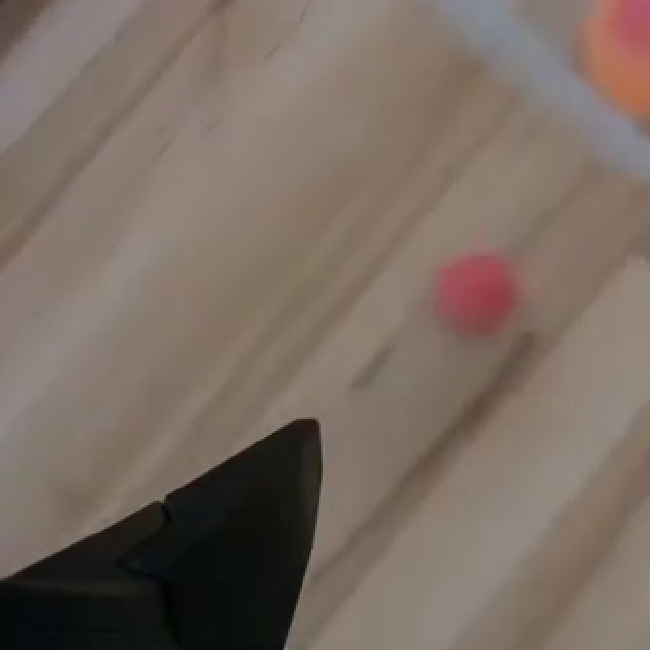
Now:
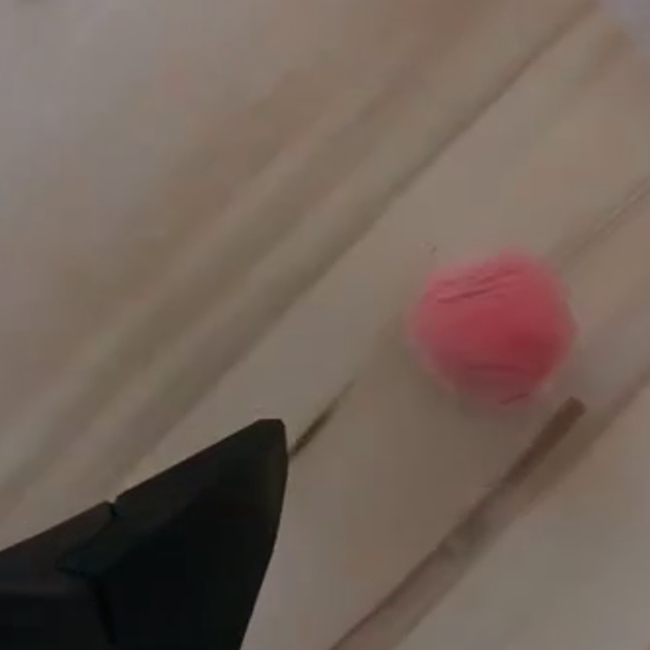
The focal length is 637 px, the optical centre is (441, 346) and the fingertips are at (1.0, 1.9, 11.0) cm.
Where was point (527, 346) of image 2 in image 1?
[495, 303]
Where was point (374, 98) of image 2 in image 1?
[402, 164]
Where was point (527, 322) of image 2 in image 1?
[493, 289]
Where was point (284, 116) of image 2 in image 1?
[353, 180]
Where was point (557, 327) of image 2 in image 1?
[510, 291]
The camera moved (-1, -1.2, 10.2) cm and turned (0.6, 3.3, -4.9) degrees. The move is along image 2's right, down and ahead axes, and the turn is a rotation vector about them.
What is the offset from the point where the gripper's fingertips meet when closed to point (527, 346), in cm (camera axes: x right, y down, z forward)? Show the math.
Same point in image 1: (495, 303)
Lens distortion: small
Without the rotation = (495, 303) rotated by (-0.6, -3.3, 4.9) degrees = (461, 313)
Disparity in x = 461 − 527 = -66 px
Pixels from centre = 461 − 441 = 20 px
Depth = (focal length × move right − pixels from centre × move ahead) ÷ disparity = (637 × (-1) − 20 × 10.2) ÷ (-66) = (-637 − 204) ÷ (-66) = -841 ÷ (-66) = 12.7 cm
Right of the camera = (x − centre x) × depth ÷ focal length = (527 − 441) × 12.7 ÷ 637 = 1.7 cm
Down from the camera = (y − centre y) × depth ÷ focal length = (346 − 346) × 12.7 ÷ 637 = 0.0 cm
Offset = (right, down, depth) − fingertips = (1.7, 0.0, 12.7) − (1.0, 1.9, 11.0) = (0.7, -1.9, 1.7) cm
Would closing now pinch that exact spot? no
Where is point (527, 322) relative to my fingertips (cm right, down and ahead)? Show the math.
Same point in image 1: (493, 289)
Lens distortion: small
Without the rotation = (493, 289) rotated by (-0.6, -3.3, 4.9) degrees = (461, 299)
Disparity in x = 461 − 527 = -66 px
Pixels from centre = 461 − 441 = 20 px
Depth = (focal length × move right − pixels from centre × move ahead) ÷ disparity = (637 × (-1) − 20 × 10.2) ÷ (-66) = (-637 − 204) ÷ (-66) = -841 ÷ (-66) = 12.7 cm
Right of the camera = (x − centre x) × depth ÷ focal length = (527 − 441) × 12.7 ÷ 637 = 1.7 cm
Down from the camera = (y − centre y) × depth ÷ focal length = (322 − 346) × 12.7 ÷ 637 = -0.5 cm
Offset = (right, down, depth) − fingertips = (1.7, -0.5, 12.7) − (1.0, 1.9, 11.0) = (0.7, -2.4, 1.7) cm
Would closing now pinch that exact spot? no
